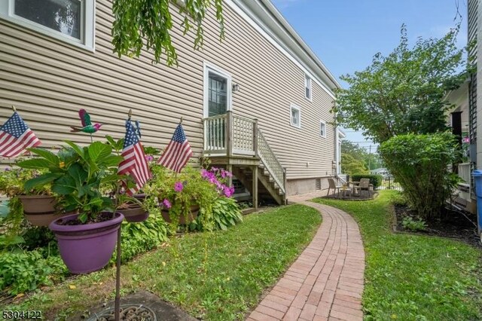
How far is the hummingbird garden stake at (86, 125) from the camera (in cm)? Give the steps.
Endpoints: (78, 113), (101, 126)
Physical span ~ 18.4 cm
Span in the image = sqrt((101 - 78)**2 + (126 - 113)**2) = 26 px
Focal length ~ 240 px
Depth = focal length * physical span / span in the image = 240 * 18.4 / 26 = 169.8 cm
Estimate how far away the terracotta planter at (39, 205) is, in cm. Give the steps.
Endpoints: (21, 204), (55, 204)
Physical span ~ 26.1 cm
Span in the image = 55 - 21 = 34 px
Depth = focal length * physical span / span in the image = 240 * 26.1 / 34 = 184.2 cm
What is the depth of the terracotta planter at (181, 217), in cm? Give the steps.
Endpoints: (161, 215), (199, 211)
Physical span ~ 34.7 cm
Span in the image = sqrt((199 - 161)**2 + (215 - 211)**2) = 38 px
Depth = focal length * physical span / span in the image = 240 * 34.7 / 38 = 219.2 cm
